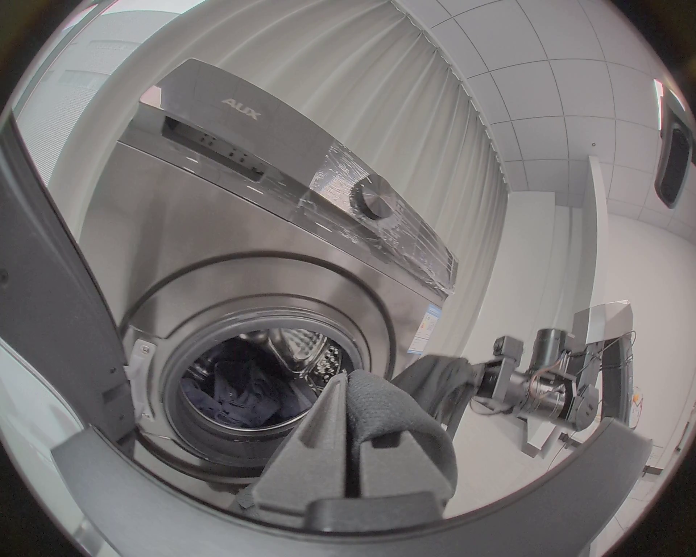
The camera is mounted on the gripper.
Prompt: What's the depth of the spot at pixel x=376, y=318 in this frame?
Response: The camera sees the spot at pixel x=376, y=318 at a depth of 0.299 meters.

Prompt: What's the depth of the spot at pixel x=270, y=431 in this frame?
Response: The camera sees the spot at pixel x=270, y=431 at a depth of 0.313 meters.

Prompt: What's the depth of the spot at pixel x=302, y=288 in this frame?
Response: The camera sees the spot at pixel x=302, y=288 at a depth of 0.226 meters.

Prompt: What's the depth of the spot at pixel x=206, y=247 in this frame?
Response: The camera sees the spot at pixel x=206, y=247 at a depth of 0.154 meters.

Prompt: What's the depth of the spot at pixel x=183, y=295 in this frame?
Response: The camera sees the spot at pixel x=183, y=295 at a depth of 0.155 meters.

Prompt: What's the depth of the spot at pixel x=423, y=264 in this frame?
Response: The camera sees the spot at pixel x=423, y=264 at a depth of 0.307 meters.

